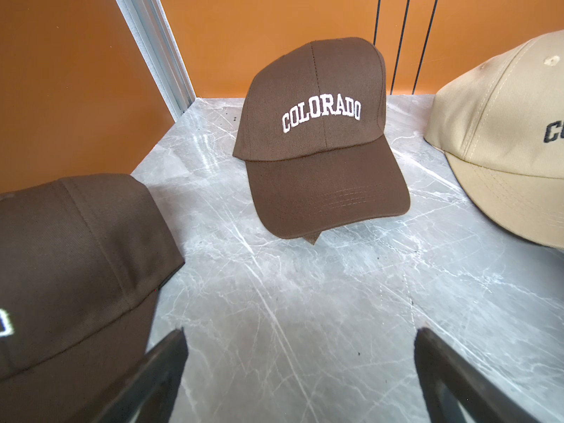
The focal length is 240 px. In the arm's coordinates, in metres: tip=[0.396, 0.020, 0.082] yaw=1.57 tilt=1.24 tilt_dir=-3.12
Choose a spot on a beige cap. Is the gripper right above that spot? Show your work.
Beige cap: pixel (538, 127)
Going straight down, the gripper lands at: (309, 379)
Offset right in the image: about 0.202 m
Offset up in the image: about 0.156 m
Image right, in the arm's axes = (cos(yaw), sin(yaw)) = (cos(1.57), sin(1.57)) = (0.001, 1.000)
Image up, in the arm's axes = (-sin(yaw), cos(yaw)) = (-1.000, 0.001)
Move = offset right * image right + offset up * image up = 0.202 * (0.001, 1.000) + 0.156 * (-1.000, 0.001) = (-0.156, 0.202) m
Goal = tip + move = (0.396, 0.020) + (-0.156, 0.202) = (0.240, 0.222) m
Length of the move = sqrt((-0.156)^2 + 0.202^2) = 0.255 m
Lined up (within 0.02 m)? 0.255 >= 0.02, so no
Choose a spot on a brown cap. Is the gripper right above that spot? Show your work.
Brown cap: pixel (326, 179)
Going straight down, the gripper lands at: (309, 379)
Offset right in the image: about 0.020 m
Offset up in the image: about 0.133 m
Image right, in the arm's axes = (cos(yaw), sin(yaw)) = (cos(1.57), sin(1.57)) = (0.001, 1.000)
Image up, in the arm's axes = (-sin(yaw), cos(yaw)) = (-1.000, 0.001)
Move = offset right * image right + offset up * image up = 0.020 * (0.001, 1.000) + 0.133 * (-1.000, 0.001) = (-0.133, 0.020) m
Goal = tip + move = (0.396, 0.020) + (-0.133, 0.020) = (0.263, 0.040) m
Length of the move = sqrt((-0.133)^2 + 0.020^2) = 0.134 m
Lined up (within 0.02 m)? 0.134 >= 0.02, so no
